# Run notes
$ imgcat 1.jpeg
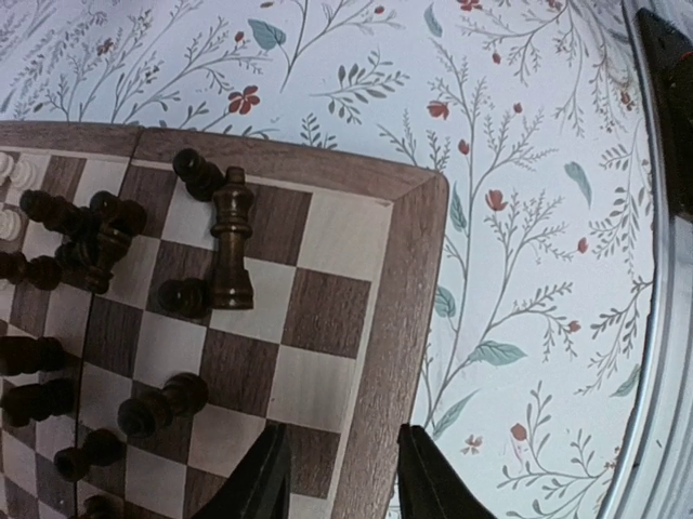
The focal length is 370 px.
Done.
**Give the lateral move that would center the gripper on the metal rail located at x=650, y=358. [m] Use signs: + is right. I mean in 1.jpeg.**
0.181

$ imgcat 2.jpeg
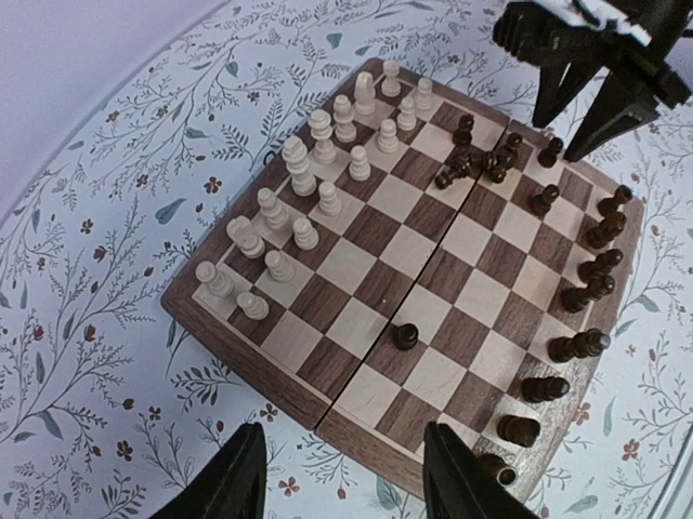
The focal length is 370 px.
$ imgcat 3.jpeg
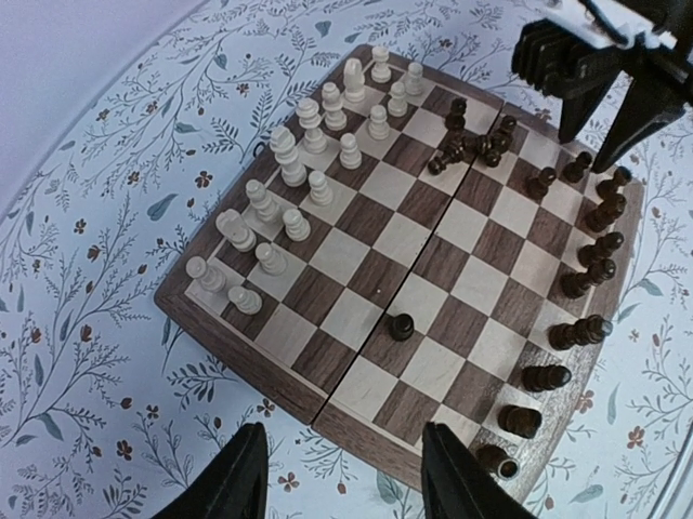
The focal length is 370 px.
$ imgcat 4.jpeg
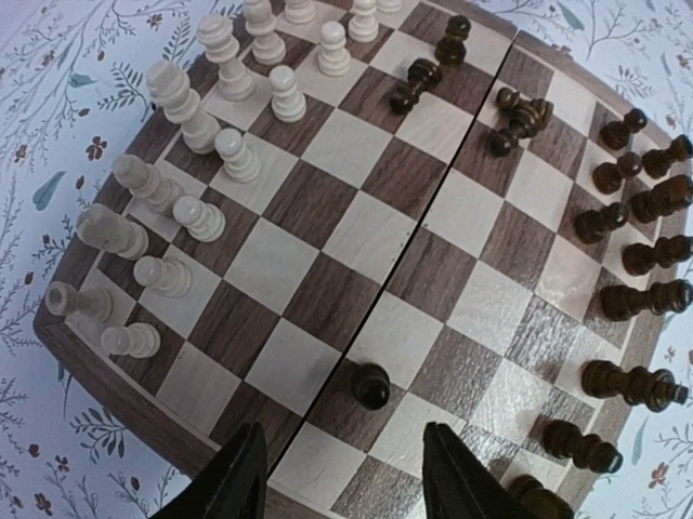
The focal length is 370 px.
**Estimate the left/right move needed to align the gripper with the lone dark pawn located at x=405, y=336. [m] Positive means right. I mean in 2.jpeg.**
0.034

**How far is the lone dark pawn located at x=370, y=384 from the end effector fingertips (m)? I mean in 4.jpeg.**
0.034

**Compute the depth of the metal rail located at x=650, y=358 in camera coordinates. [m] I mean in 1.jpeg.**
0.160

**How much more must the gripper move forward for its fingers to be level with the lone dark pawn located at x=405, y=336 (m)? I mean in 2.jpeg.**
0.102

